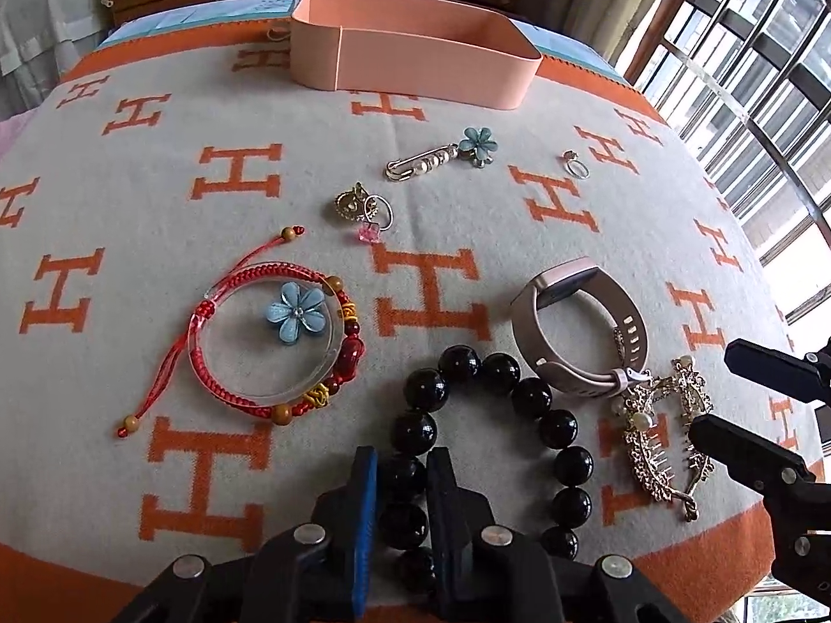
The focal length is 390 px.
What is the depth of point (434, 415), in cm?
13.9
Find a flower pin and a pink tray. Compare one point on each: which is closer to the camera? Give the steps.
Flower pin: at (299, 307), depth ~ 13.3 cm
Pink tray: at (352, 39), depth ~ 17.7 cm
Compare the depths: 13.3 < 17.7
Closer: flower pin
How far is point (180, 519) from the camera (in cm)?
11.0
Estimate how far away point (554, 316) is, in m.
0.164
